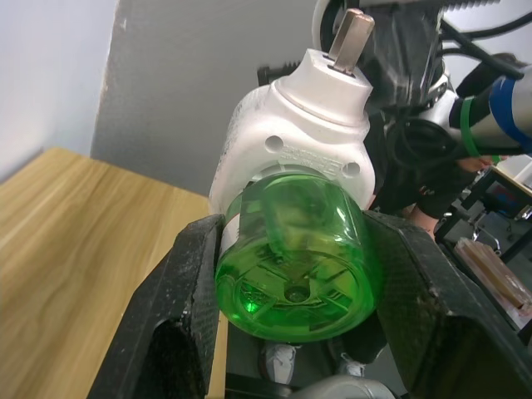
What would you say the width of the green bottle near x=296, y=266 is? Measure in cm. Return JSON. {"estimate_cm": 3.7}
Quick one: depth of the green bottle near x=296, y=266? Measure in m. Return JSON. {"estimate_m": 0.076}
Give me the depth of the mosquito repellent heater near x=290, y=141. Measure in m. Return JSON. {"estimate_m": 0.098}
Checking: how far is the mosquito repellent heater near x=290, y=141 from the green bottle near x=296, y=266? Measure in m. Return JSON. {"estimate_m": 0.039}
